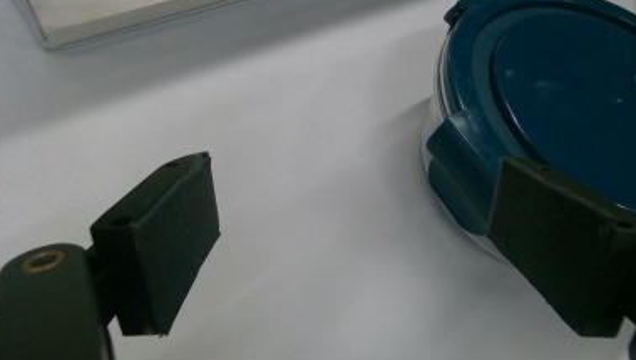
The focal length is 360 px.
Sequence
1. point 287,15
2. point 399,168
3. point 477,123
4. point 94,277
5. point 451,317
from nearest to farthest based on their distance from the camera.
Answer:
point 94,277 < point 477,123 < point 451,317 < point 399,168 < point 287,15

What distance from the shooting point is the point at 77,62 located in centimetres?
20.3

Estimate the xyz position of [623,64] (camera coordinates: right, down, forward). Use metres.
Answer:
(0.142, -0.054, 0.163)

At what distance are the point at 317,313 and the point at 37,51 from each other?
0.670 ft

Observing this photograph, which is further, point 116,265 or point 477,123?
point 477,123

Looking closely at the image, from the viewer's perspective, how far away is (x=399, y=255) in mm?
180

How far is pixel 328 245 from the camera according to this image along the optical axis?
6.98 inches

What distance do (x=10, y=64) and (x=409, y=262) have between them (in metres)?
0.231

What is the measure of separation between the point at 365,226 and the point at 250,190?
6.1 cm

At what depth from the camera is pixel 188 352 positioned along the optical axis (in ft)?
0.482

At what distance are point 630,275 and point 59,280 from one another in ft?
0.345

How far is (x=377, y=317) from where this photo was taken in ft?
0.540

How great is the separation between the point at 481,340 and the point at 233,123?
0.546 ft

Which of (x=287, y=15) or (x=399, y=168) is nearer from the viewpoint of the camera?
(x=399, y=168)

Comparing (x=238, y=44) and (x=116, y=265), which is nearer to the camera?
(x=116, y=265)

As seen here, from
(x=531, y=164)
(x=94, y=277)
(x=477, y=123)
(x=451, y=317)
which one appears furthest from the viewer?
(x=451, y=317)

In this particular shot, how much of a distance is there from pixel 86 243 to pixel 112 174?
1.36 inches

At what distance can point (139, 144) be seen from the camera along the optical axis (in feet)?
0.611

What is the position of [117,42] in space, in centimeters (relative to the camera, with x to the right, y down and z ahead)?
(-11.5, -7.9, 21.4)

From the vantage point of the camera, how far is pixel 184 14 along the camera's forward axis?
229 millimetres

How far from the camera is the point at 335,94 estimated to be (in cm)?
22.2

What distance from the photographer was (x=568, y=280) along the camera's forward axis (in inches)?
2.98

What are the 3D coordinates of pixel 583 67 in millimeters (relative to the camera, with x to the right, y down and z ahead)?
(118, -50, 157)
